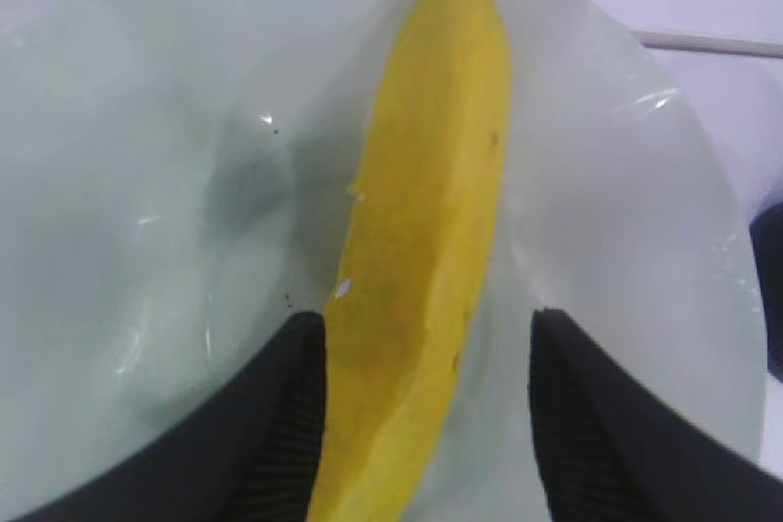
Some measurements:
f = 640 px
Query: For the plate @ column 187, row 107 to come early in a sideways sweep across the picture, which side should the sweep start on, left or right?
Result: left
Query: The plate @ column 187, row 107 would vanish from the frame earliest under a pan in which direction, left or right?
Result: right
